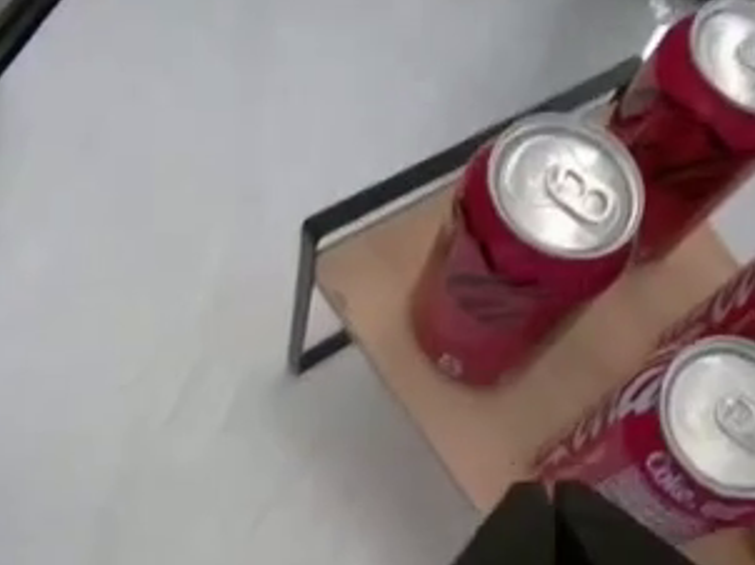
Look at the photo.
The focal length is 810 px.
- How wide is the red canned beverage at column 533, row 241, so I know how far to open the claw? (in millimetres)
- Around 59 mm across.
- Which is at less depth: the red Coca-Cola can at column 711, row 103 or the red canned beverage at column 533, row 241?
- Looks like the red canned beverage.
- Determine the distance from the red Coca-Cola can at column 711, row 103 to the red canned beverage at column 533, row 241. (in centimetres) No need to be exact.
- It comes to 10 cm.
